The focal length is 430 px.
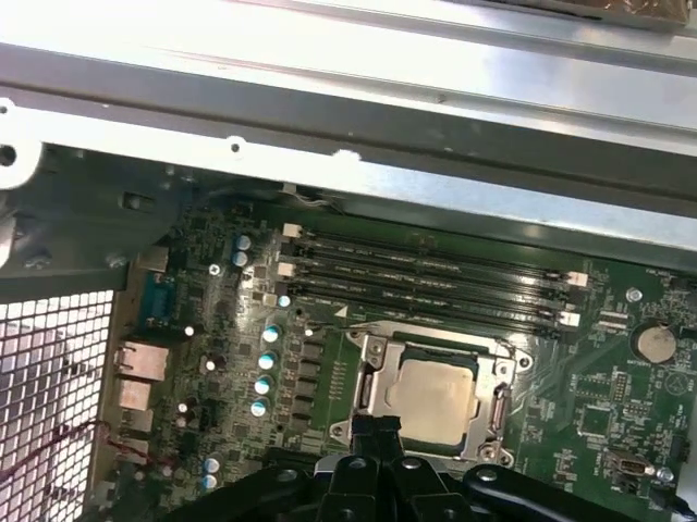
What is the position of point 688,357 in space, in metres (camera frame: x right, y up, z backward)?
(0.188, -0.050, -0.234)

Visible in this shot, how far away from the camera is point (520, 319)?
0.233 m

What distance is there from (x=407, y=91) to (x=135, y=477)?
0.269 meters

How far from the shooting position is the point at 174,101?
0.087 meters

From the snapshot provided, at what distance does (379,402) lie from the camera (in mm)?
231

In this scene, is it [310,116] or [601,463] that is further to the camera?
[601,463]

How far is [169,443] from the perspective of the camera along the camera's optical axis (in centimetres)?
23.8

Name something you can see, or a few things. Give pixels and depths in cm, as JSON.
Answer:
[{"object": "cpu cover", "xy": [373, 375], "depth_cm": 23.2}]

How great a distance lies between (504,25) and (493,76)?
0.030 m

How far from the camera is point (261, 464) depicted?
0.242 meters

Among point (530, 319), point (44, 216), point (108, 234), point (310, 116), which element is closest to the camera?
point (310, 116)

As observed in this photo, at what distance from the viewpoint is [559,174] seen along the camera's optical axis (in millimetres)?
85

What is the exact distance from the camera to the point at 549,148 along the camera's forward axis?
3.34 inches

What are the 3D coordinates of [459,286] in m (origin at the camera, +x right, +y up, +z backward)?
(0.061, -0.011, -0.234)

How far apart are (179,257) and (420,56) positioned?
183 millimetres

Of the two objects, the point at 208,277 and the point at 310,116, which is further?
the point at 208,277

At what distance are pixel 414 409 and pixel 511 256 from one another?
98mm

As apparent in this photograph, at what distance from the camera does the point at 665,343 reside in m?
0.228
